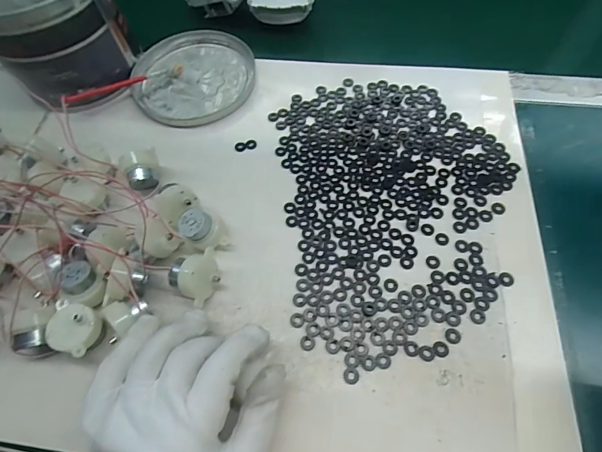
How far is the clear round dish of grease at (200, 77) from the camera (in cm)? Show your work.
Endpoints: (130, 76), (255, 76)
Real size ≈ 13.6 cm
Size in pixels = 255 - 130 = 125 px
Focal length ≈ 360 px
Depth = focal length × real size / size in pixels = 360 × 13.6 / 125 = 39.2 cm
